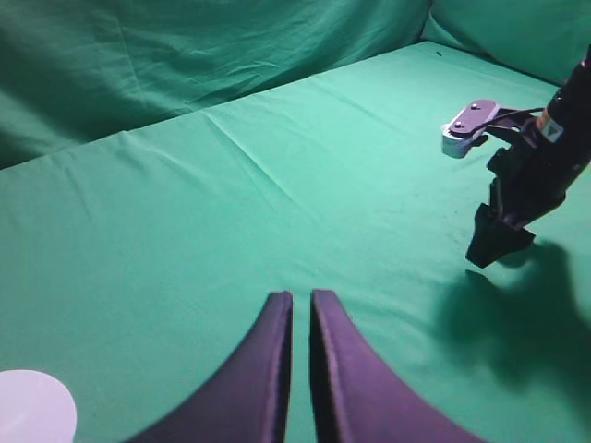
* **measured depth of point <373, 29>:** 90 cm.
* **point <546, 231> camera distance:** 52 cm.
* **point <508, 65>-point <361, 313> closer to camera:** Point <361, 313>.
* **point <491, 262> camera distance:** 46 cm.
